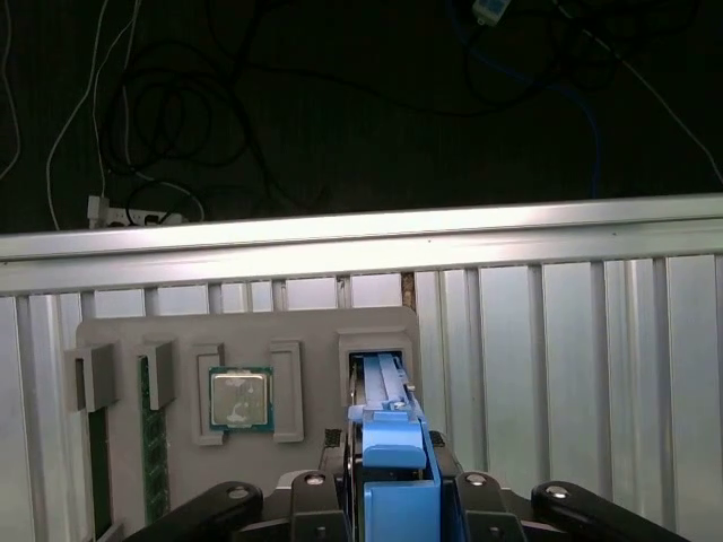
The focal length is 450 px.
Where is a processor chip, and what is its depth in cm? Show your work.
Position in the image: (240, 388)
Endpoints: (241, 368), (241, 430)
Apparent size = 430 - 368 = 62 px
Actual size ≈ 3.7 cm
Depth = focal length * actual size / apparent size = 450 * 3.7 / 62 = 26.9 cm
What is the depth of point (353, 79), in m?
1.099
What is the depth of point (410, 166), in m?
1.110
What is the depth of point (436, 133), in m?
1.110
